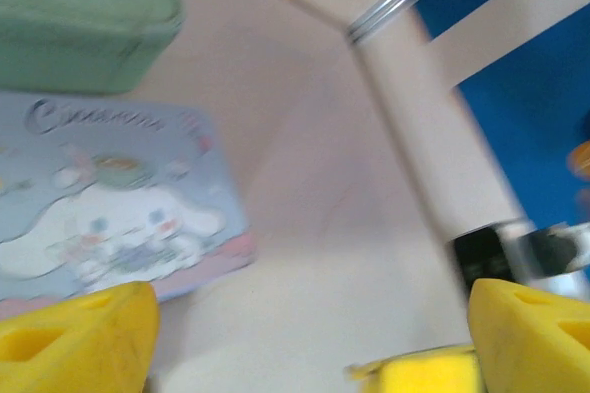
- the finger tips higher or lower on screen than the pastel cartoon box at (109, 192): Lower
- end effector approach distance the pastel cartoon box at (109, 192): 12.1 cm
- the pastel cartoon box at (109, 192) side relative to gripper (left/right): Left
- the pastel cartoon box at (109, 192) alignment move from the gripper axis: Left 11.6 cm, down 4.8 cm
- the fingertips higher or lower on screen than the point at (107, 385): Higher
